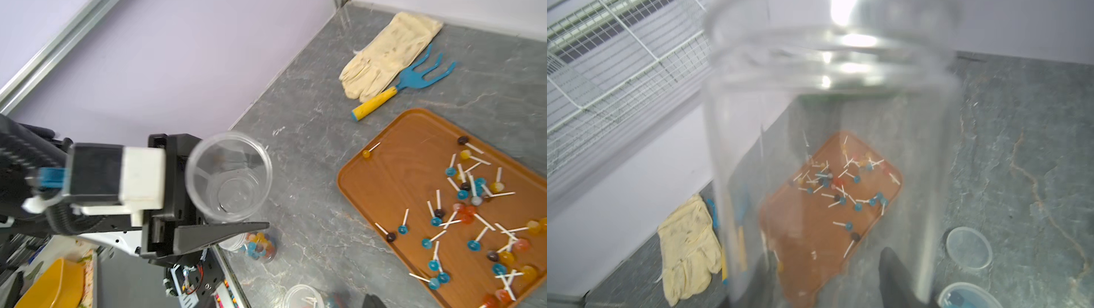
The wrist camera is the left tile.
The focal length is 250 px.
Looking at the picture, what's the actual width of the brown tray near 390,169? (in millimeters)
Approx. 223 mm.
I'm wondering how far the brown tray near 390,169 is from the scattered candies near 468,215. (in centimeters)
Approx. 13.8 cm.
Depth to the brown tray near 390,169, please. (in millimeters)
Approx. 469 mm.
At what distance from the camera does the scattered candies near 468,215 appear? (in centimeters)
Approx. 37.3 cm.
